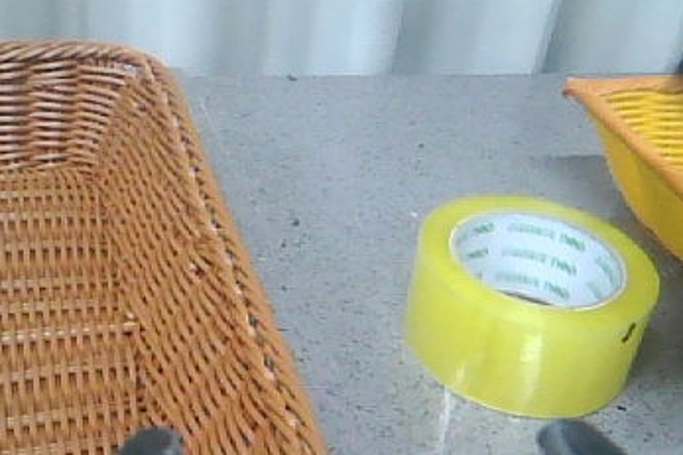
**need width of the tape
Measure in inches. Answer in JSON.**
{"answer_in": 4.0}

